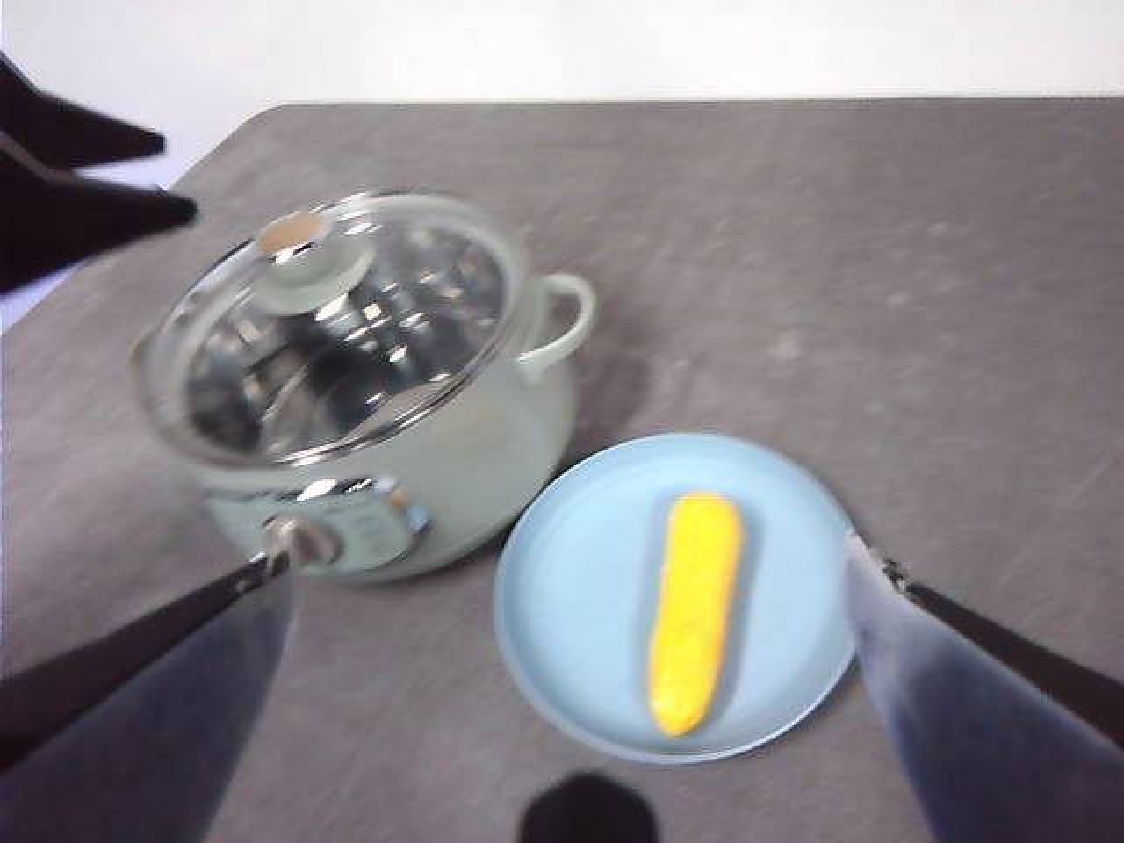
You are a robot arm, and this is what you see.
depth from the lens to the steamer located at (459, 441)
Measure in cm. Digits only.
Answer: 42.1
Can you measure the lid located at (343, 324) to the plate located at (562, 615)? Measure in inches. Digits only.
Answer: 10.3
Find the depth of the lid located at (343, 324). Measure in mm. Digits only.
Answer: 562
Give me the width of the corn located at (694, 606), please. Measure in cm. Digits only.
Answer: 3.7
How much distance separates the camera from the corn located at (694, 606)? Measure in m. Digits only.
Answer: 0.403
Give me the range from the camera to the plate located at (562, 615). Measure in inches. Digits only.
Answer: 17.8
